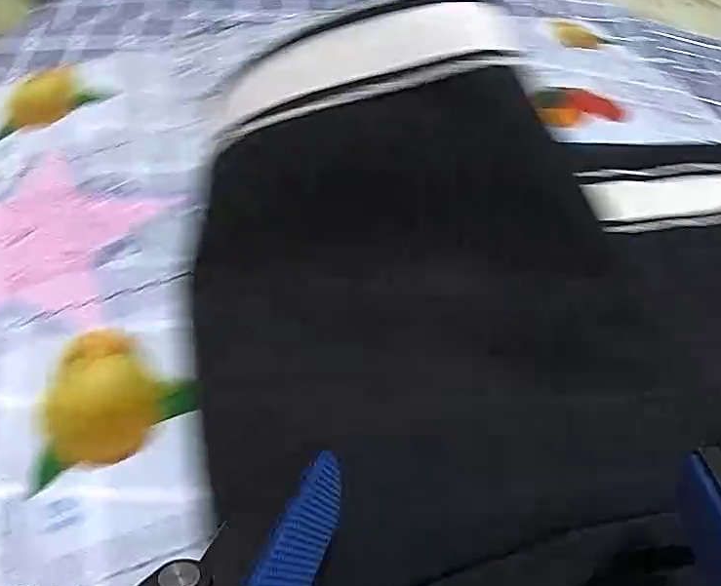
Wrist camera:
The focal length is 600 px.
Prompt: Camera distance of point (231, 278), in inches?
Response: ~9.4 in

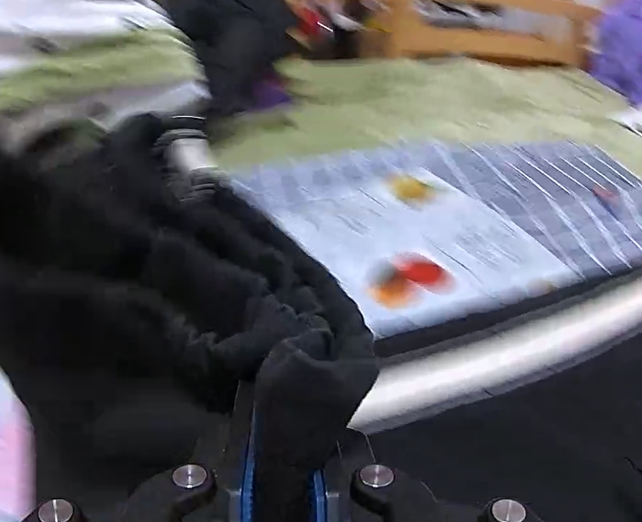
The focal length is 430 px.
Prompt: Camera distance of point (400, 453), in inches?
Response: ~10.5 in

